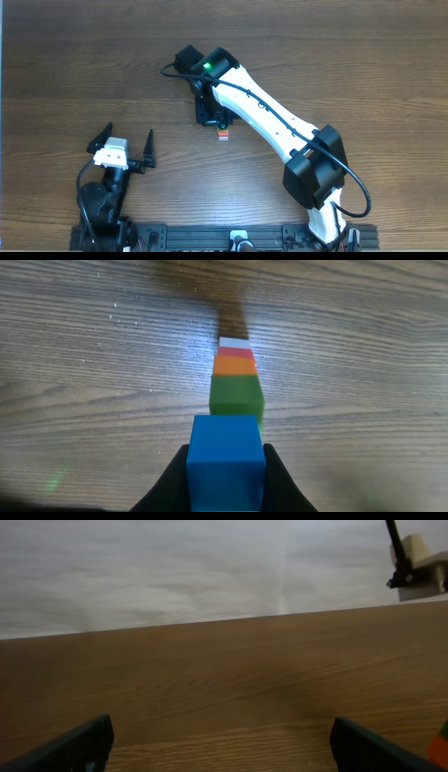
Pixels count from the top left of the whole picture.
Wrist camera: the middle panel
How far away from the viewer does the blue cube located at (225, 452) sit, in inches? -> It's 3.1 in away.
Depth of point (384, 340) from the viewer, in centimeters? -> Around 19.9 cm.
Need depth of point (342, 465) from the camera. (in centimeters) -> It's 27.6 cm away.
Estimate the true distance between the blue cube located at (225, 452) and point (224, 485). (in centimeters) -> approx 1.2 cm
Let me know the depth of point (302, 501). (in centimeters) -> I'd estimate 6.2 cm.
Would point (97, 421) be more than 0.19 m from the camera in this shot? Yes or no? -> yes
